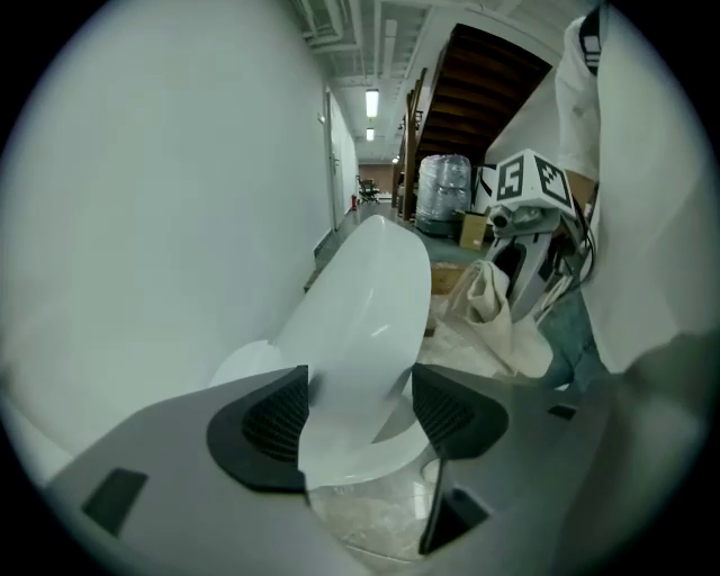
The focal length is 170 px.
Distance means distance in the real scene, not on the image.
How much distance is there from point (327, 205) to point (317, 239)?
68.0 cm

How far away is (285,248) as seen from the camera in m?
1.03

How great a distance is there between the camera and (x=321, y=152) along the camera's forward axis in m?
1.65

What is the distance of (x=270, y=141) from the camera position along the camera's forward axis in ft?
2.34

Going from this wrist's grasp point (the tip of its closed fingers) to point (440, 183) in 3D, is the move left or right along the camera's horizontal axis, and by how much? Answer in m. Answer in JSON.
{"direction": "right", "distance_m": 1.009}

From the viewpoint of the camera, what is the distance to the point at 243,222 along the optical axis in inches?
24.64

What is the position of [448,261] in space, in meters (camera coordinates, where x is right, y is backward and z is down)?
(0.851, -1.533, -0.248)

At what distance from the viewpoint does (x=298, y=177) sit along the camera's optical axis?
115.4 cm

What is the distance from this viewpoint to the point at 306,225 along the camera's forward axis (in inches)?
54.49

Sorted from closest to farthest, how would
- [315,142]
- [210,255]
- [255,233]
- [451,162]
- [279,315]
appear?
1. [210,255]
2. [255,233]
3. [279,315]
4. [315,142]
5. [451,162]

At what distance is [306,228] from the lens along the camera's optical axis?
1.38 metres

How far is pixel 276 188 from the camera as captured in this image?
33.75 inches

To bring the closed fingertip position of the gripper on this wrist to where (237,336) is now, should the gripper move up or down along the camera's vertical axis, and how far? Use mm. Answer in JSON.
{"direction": "down", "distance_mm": 152}

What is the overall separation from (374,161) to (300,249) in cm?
457.3

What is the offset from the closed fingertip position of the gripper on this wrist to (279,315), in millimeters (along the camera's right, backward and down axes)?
(-495, -847, 118)

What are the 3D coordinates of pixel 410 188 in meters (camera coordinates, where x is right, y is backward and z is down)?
(0.882, -2.722, -1.766)

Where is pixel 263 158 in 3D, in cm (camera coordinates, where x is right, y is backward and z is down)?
(-50.8, -69.2, -67.8)

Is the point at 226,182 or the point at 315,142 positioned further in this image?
the point at 315,142

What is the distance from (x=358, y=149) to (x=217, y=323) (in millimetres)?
5562

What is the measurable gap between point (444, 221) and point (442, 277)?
996mm

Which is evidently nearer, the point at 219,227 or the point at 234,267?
the point at 219,227

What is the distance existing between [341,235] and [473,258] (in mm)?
1674

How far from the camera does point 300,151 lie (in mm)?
1128

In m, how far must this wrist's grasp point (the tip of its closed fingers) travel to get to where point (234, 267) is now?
0.72

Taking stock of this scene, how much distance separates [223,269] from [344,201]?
3.00 meters

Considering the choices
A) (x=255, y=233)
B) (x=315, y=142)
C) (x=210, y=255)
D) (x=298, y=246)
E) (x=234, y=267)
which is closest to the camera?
(x=210, y=255)

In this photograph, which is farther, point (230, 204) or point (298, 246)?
point (298, 246)
